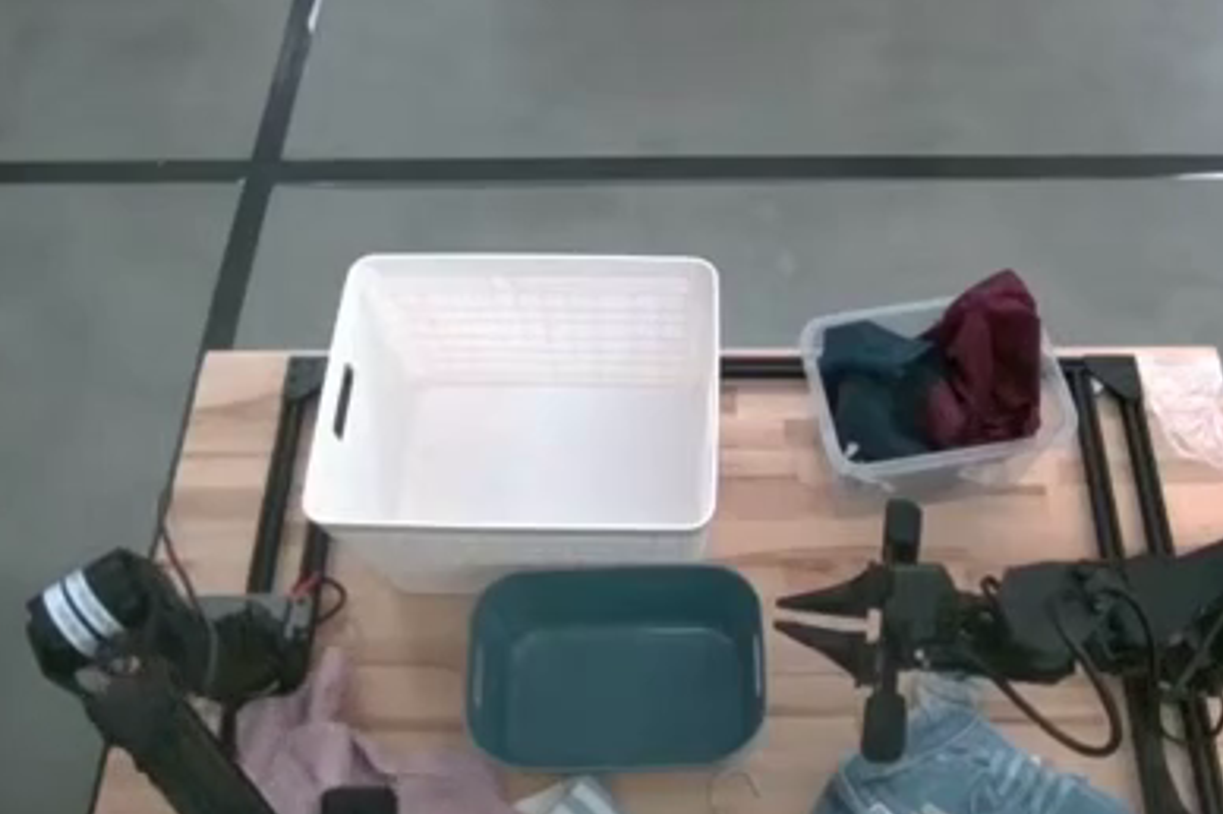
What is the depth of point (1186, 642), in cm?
90.1
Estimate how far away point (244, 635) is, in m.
0.90
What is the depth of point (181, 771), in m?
0.64
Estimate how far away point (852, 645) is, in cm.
72.4
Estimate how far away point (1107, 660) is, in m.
0.67
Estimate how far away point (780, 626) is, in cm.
75.4
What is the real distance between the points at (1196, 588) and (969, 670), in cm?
16.5
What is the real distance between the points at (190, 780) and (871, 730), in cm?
44.6
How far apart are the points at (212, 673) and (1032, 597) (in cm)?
69.6
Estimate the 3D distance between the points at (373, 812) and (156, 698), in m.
0.28
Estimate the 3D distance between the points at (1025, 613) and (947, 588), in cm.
6.8
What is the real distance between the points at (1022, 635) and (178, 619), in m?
0.56
